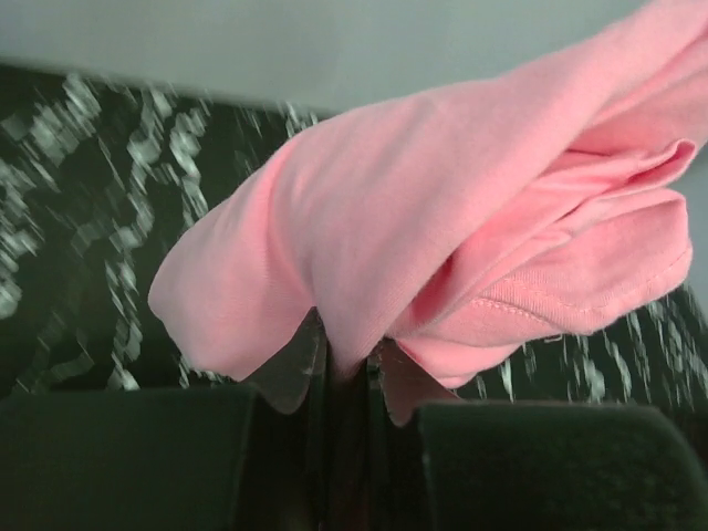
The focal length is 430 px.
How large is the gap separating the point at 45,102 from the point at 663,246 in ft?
1.791

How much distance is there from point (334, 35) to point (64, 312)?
0.367 metres

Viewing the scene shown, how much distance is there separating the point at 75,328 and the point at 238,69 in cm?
30.8

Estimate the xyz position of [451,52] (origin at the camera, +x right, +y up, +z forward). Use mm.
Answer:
(108, 243, 479)

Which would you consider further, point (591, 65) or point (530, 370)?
point (530, 370)

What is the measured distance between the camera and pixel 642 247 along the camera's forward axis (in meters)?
0.141

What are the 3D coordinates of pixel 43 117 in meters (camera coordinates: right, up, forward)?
(-0.318, 0.155, 0.435)

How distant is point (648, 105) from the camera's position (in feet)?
0.406

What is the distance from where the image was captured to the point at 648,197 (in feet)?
0.446

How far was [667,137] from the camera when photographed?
132mm

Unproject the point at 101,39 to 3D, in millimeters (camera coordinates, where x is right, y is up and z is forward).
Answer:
(-251, 227, 420)

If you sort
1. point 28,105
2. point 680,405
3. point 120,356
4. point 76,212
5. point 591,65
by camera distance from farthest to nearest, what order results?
1. point 680,405
2. point 28,105
3. point 76,212
4. point 120,356
5. point 591,65

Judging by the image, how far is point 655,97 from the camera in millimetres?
122

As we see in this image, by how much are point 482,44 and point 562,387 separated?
0.400 meters

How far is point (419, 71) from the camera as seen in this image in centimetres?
49.7

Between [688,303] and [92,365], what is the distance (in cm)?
78.3

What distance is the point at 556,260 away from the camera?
13.8cm

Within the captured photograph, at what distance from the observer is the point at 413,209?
0.369ft

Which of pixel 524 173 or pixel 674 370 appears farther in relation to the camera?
pixel 674 370

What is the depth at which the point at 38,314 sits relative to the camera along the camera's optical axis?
35.2 cm

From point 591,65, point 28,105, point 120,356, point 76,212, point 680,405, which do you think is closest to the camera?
point 591,65

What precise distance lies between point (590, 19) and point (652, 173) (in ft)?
1.426

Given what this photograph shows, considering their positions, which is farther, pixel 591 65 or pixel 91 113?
pixel 91 113
